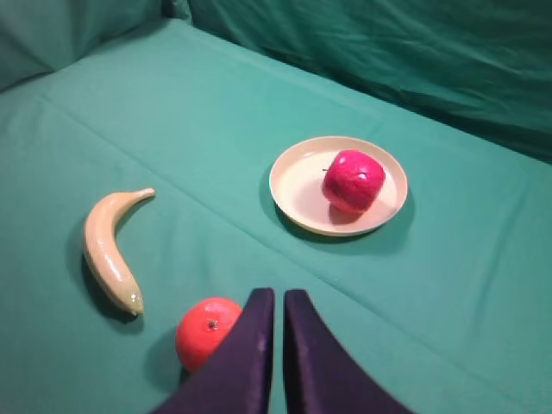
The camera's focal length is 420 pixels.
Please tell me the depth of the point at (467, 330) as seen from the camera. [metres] Around 0.446 m.
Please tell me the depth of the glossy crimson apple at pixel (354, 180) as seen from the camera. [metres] Around 0.502 m.
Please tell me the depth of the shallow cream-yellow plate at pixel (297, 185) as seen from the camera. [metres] Around 0.594 m.
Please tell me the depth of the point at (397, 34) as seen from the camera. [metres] Around 0.680 m.
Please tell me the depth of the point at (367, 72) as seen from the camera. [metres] Around 0.754 m.
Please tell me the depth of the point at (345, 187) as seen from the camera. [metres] Around 0.507 m.
